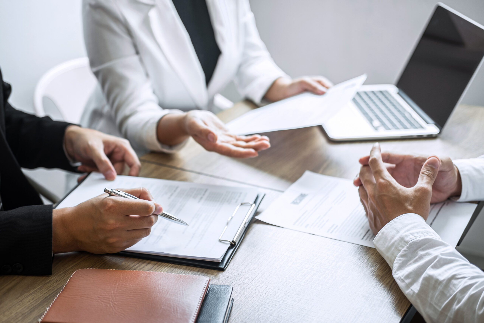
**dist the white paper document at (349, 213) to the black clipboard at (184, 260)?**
Straight line: 250 mm.

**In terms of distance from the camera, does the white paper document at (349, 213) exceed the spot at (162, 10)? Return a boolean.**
false

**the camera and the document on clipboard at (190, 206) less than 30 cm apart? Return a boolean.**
false

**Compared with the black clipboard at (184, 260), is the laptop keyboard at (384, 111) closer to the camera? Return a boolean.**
false

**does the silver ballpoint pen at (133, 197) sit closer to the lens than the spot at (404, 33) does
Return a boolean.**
true

